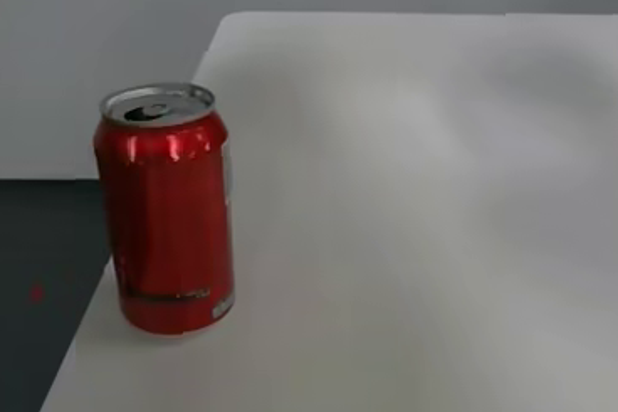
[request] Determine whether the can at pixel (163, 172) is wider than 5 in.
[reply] nope
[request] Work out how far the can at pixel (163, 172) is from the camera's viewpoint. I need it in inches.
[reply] 11.9 in
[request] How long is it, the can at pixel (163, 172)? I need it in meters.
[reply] 0.131 m
